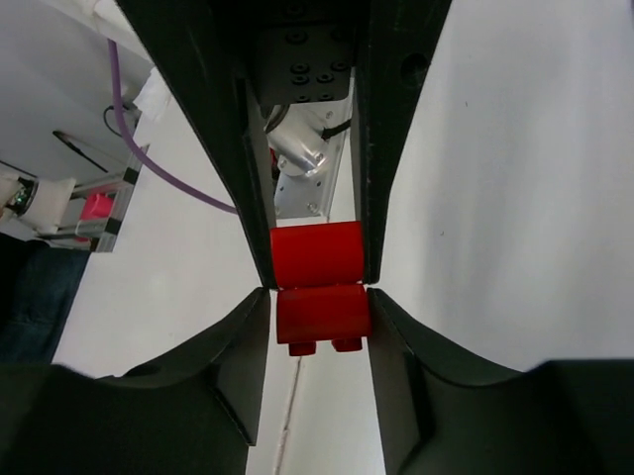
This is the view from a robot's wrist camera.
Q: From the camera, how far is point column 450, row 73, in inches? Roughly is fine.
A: 16 inches.
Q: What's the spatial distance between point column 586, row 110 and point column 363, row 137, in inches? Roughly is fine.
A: 11 inches.
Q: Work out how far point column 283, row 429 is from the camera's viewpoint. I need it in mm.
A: 381 millimetres.
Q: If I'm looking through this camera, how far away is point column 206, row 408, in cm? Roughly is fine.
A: 6 centimetres.
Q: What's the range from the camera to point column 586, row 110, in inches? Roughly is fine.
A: 12 inches.
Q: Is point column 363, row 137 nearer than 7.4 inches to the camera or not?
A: Yes.
